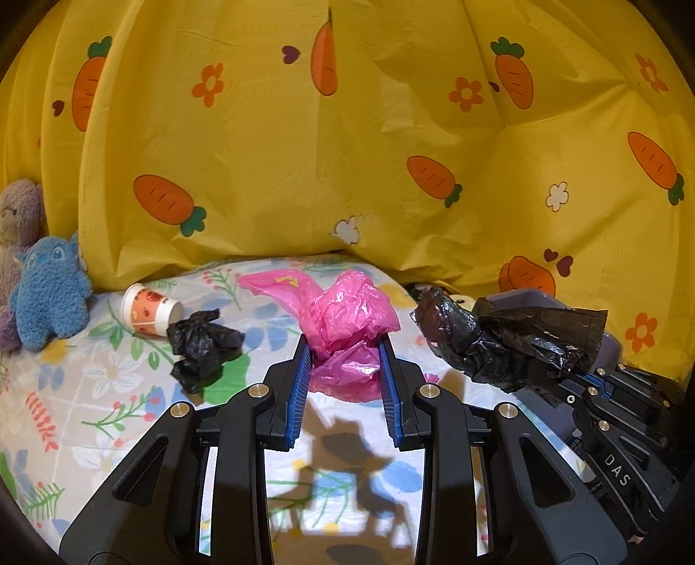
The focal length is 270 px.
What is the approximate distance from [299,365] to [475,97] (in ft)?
2.033

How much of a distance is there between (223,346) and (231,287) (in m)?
0.165

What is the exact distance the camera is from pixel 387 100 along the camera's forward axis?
0.455 metres

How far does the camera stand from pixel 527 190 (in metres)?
0.486

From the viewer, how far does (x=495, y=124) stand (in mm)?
485

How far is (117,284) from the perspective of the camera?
34.0 centimetres

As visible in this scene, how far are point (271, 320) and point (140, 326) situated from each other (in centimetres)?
19.9

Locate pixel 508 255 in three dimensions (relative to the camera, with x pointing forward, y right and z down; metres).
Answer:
(0.551, 0.396, -0.051)

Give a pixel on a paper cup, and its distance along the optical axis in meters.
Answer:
(150, 311), 0.282 meters

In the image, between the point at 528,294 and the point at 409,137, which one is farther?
the point at 409,137

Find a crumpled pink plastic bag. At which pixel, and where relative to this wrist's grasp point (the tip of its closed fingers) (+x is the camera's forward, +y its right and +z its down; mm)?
(345,322), offset (-24, 1, -16)

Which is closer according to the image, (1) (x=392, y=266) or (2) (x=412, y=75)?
(2) (x=412, y=75)

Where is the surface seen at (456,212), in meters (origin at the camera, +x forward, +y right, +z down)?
(0.609, 0.281, -0.161)

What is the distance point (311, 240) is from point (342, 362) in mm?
392

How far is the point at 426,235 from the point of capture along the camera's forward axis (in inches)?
24.43

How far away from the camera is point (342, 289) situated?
118 millimetres

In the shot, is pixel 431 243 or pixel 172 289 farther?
pixel 431 243

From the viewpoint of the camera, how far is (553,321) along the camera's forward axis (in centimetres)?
10.5

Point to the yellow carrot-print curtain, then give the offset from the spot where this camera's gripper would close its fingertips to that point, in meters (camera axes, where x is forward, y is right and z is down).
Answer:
[348,131], offset (0.284, 0.007, -0.291)

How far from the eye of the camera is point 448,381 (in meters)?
0.295

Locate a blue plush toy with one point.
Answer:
(48, 291)

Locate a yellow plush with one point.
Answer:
(461, 300)
